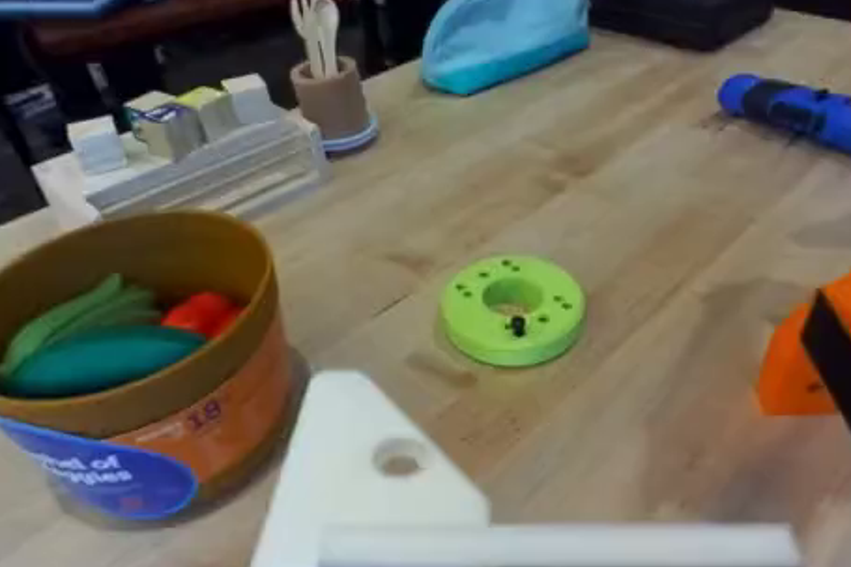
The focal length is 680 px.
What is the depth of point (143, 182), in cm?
49.3
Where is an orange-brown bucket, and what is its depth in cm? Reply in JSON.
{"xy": [146, 446], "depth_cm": 28.4}
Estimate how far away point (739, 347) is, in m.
0.408
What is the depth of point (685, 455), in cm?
34.9
